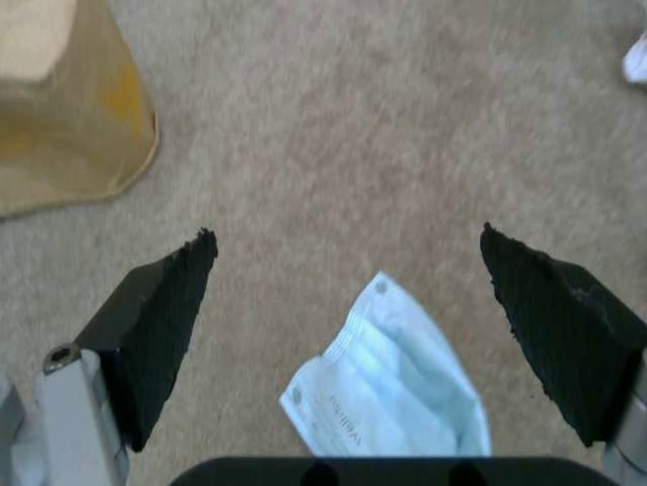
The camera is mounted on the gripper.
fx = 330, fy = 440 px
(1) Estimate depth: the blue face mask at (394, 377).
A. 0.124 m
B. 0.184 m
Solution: B. 0.184 m
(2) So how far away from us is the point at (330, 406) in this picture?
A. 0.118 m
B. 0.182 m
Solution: B. 0.182 m
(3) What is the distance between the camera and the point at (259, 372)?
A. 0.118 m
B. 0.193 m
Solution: B. 0.193 m
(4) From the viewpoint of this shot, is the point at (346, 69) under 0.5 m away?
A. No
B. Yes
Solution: B. Yes
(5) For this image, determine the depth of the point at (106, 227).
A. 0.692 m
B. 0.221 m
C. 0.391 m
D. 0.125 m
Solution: B. 0.221 m
